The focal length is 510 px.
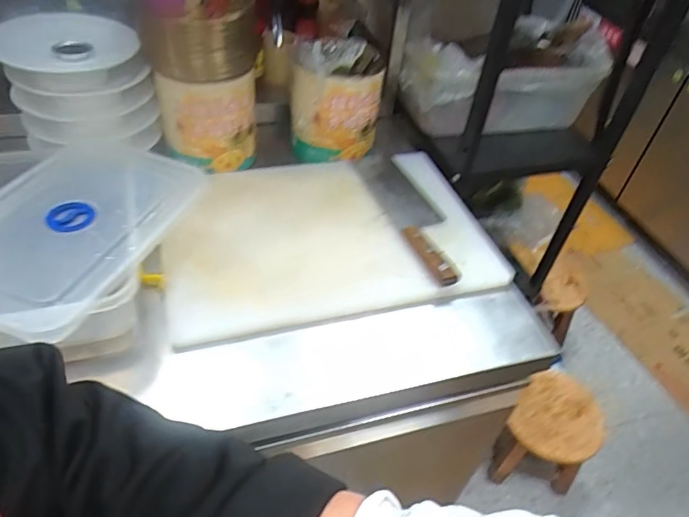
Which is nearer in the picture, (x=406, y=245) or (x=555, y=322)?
(x=406, y=245)

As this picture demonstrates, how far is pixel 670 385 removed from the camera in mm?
1663

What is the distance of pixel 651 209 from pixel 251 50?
195.4 cm

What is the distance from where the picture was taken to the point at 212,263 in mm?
712

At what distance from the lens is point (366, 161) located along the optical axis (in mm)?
907

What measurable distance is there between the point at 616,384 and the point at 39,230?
1.665m

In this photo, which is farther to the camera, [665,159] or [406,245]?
[665,159]

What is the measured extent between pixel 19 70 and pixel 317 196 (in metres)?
0.462

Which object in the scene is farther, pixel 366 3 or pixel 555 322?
pixel 555 322

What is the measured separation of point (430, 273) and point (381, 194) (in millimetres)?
186

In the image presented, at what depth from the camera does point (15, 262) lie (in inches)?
21.73

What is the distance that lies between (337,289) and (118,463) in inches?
17.81

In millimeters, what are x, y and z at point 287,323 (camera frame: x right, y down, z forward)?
(-75, 85, 669)

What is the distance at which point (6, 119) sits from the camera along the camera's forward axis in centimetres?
85.7

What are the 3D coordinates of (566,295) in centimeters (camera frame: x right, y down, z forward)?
(68.1, 11.2, 157.0)

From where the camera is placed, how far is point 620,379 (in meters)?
1.651

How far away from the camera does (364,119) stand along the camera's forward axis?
2.816 feet

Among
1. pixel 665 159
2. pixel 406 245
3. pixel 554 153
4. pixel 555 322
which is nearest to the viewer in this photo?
pixel 406 245

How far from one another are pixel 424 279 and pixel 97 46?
59.9 centimetres

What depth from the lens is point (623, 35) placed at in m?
0.903

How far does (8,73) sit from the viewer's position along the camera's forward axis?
74.4 centimetres

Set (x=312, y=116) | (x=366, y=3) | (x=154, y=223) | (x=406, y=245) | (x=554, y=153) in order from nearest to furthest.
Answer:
(x=154, y=223) → (x=406, y=245) → (x=312, y=116) → (x=554, y=153) → (x=366, y=3)

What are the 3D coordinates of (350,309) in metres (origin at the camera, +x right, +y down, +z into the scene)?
(0.008, 0.069, 0.693)
